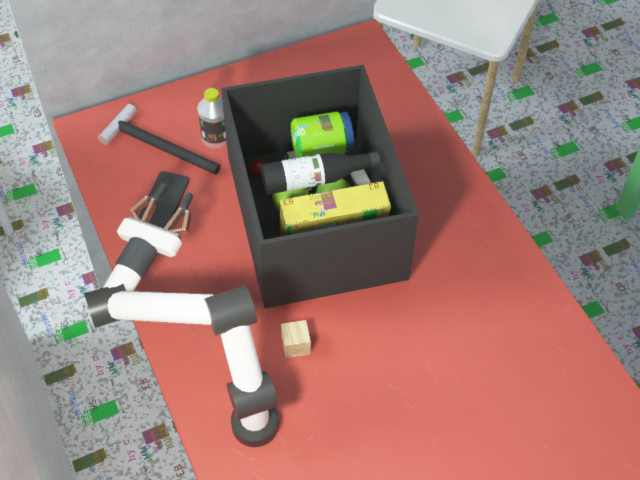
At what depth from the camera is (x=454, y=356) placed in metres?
1.923

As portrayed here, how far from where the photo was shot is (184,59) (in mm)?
2345

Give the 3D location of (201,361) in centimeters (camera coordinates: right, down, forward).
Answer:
(-22.7, 23.3, 191.2)

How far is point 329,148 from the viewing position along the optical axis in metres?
2.054

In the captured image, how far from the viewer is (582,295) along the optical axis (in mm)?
2993

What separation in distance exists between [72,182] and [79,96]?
287mm

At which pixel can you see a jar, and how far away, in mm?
(322, 134), 2040 mm

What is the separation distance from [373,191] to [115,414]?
3.929 feet

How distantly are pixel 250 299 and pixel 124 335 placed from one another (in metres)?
1.350

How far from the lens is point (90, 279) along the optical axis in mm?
3013

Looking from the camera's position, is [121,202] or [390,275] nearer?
[390,275]

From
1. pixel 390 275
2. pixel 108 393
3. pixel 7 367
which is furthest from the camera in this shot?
pixel 108 393

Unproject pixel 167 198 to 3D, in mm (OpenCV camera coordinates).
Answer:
(-325, -89, 2130)

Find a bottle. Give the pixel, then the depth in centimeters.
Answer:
(212, 119), 214.7 centimeters

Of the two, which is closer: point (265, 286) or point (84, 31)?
point (265, 286)

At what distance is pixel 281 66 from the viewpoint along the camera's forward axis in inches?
93.41

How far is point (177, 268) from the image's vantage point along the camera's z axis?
203.6 centimetres

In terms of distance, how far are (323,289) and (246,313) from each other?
359mm

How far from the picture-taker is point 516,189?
10.585 ft
